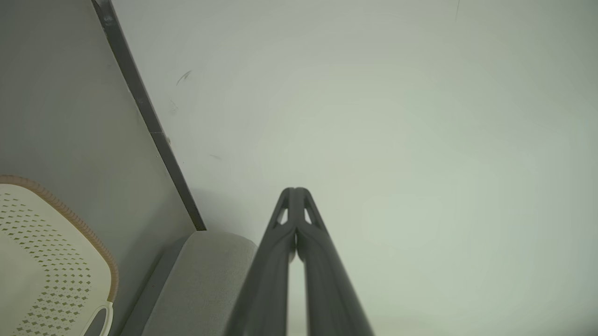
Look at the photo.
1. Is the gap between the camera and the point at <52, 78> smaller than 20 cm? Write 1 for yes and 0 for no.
0
